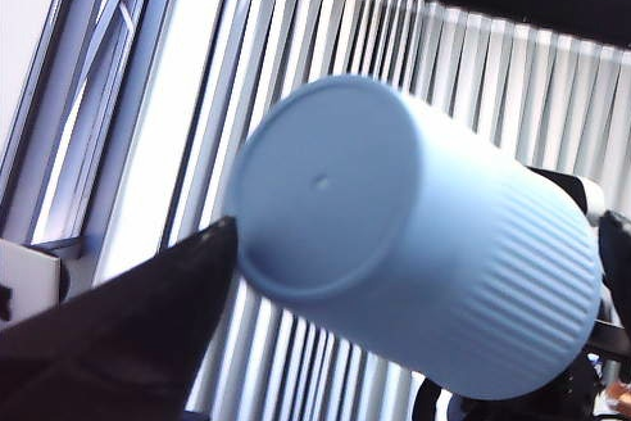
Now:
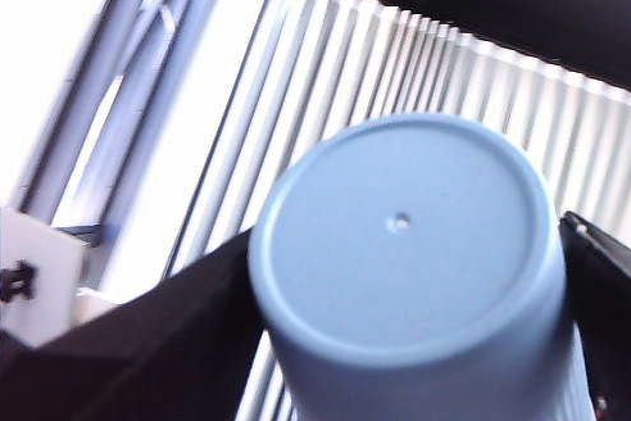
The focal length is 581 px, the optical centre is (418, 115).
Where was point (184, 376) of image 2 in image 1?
on the gripper
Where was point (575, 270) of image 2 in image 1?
on the gripper
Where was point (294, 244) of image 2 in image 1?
moved
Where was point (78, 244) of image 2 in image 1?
[57, 258]
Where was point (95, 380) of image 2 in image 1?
on the gripper
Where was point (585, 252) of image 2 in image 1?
on the gripper
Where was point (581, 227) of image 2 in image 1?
on the gripper
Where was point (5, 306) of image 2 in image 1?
out of view
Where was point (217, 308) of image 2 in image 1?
on the gripper
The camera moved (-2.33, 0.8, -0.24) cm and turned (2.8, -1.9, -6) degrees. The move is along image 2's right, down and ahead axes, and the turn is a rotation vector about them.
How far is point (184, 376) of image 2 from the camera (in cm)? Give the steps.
In image 1: it moves with the camera, so can't triangulate
Depth by eye ≈ 8.8 cm
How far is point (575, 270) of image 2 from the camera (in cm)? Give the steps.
In image 1: it moves with the camera, so can't triangulate
Depth by eye ≈ 11.7 cm
